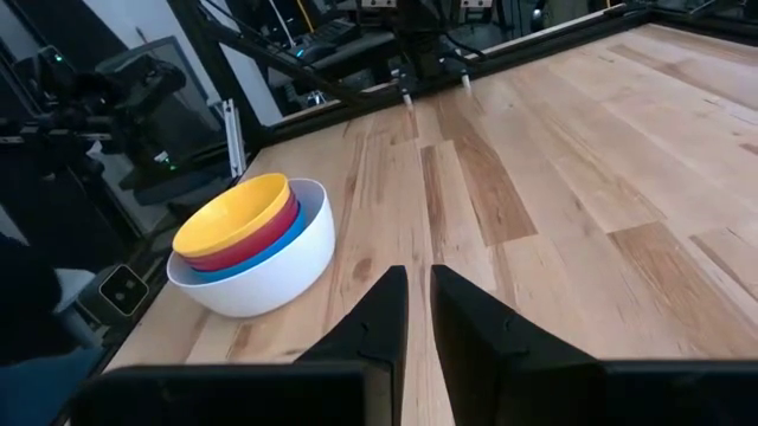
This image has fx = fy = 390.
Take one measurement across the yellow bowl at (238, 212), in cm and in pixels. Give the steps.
Real span ~ 11.4 cm
Edges: (177, 251), (286, 181)
Apparent span = sqrt((286 - 177)**2 + (251 - 181)**2) = 130 px
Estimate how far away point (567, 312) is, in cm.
24.4
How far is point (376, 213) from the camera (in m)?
0.418
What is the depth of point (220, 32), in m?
0.635
